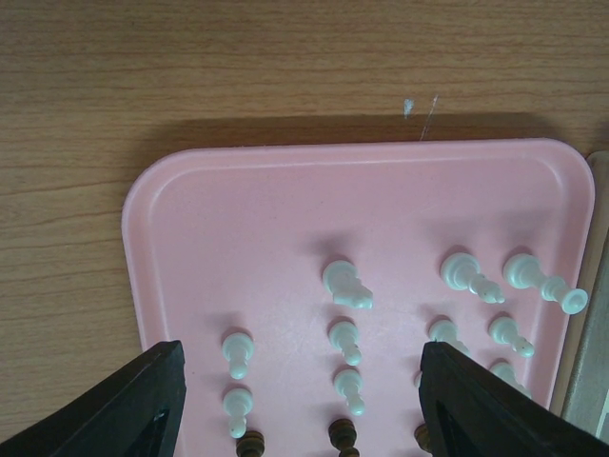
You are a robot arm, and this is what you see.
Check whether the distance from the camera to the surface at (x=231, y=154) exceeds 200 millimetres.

No.

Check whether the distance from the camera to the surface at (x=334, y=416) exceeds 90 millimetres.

Yes.

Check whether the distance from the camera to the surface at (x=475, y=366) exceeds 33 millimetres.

Yes.

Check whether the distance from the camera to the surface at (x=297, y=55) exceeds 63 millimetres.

Yes.

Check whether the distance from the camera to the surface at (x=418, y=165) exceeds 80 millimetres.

Yes.

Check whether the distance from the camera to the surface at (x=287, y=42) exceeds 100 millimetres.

Yes.

